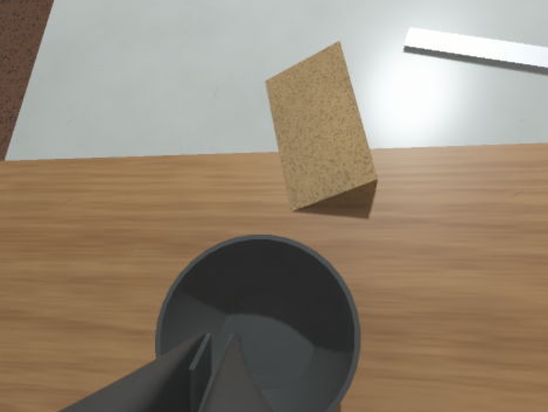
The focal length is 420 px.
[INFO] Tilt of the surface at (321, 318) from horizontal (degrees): 44°
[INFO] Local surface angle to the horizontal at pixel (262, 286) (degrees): 39°
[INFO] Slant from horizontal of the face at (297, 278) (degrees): 52°
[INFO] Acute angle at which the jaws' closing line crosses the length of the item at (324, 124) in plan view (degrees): 80°
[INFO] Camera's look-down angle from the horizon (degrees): 66°
